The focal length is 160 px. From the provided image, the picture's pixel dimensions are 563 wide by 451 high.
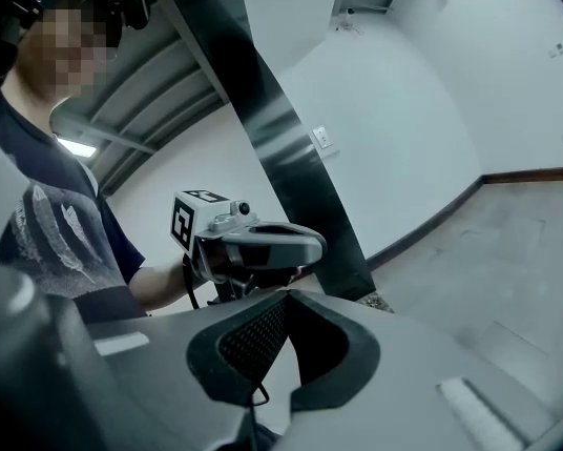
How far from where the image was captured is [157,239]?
7.422 ft

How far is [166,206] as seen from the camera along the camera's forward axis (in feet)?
7.13

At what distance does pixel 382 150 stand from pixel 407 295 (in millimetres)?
1420

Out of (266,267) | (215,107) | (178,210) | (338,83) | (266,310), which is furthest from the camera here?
(215,107)

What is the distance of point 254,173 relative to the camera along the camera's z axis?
199.3 cm

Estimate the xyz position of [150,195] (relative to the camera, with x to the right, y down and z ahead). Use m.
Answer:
(-2.148, -0.460, 2.183)

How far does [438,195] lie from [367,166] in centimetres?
106.6

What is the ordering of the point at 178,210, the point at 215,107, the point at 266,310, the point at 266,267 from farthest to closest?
the point at 215,107 → the point at 178,210 → the point at 266,267 → the point at 266,310

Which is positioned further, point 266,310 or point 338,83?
point 338,83

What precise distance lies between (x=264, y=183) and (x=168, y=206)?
1547 millimetres

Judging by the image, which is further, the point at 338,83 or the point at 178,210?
the point at 338,83

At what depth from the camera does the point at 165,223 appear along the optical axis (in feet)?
7.25

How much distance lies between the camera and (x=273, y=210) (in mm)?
2026

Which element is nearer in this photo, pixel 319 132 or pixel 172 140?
pixel 319 132

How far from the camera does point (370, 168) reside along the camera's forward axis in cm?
142.7

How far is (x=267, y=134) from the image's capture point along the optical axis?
3.690 feet

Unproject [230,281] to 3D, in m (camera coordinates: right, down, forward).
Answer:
(-0.061, 0.067, 0.184)

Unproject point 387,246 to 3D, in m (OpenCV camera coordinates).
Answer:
(1.156, 0.248, 1.545)

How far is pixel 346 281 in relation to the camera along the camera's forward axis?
49.74 inches

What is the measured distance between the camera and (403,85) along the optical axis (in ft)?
4.01

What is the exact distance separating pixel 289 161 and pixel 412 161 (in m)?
1.45

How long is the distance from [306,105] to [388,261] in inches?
75.04

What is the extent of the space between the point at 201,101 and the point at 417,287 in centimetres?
325.6
